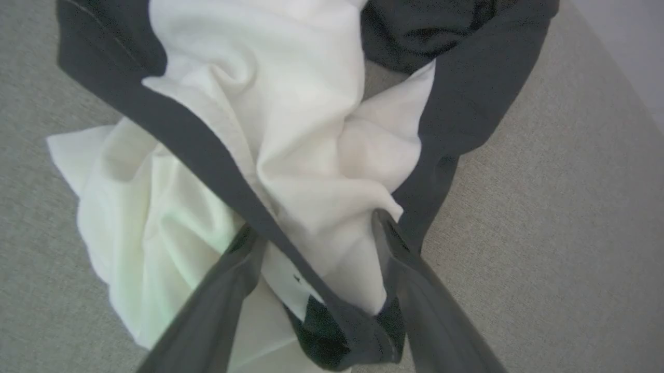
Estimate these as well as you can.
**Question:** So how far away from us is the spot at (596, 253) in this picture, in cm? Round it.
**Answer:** 21 cm

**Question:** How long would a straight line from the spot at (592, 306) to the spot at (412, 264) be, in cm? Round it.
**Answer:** 26 cm

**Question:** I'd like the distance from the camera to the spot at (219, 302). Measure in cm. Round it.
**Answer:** 6 cm

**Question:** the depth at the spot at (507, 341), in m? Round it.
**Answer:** 0.18 m

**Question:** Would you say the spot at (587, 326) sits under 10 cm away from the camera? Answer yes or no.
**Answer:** no

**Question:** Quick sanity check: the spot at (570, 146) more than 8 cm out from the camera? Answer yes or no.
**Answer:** yes

